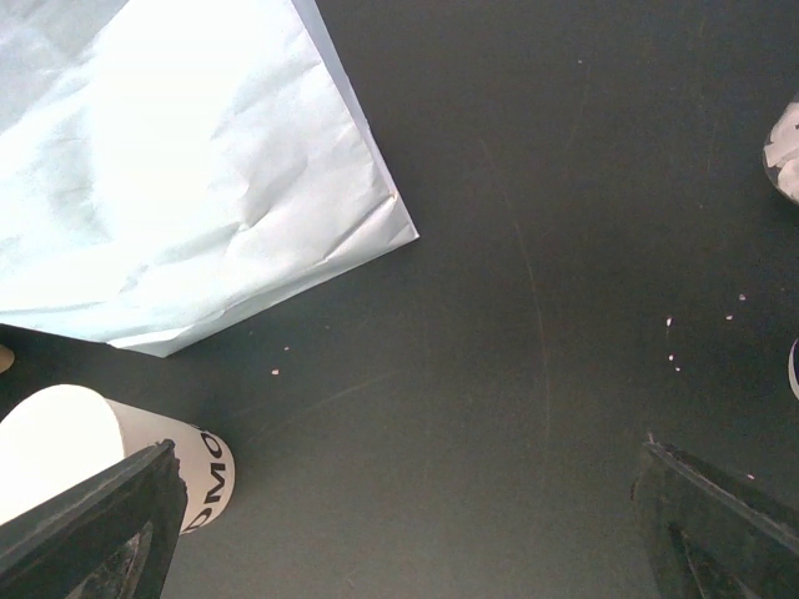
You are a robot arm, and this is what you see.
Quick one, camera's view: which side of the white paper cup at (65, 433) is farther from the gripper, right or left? left
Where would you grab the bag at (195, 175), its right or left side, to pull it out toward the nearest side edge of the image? left
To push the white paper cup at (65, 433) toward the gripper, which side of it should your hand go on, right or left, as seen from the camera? left
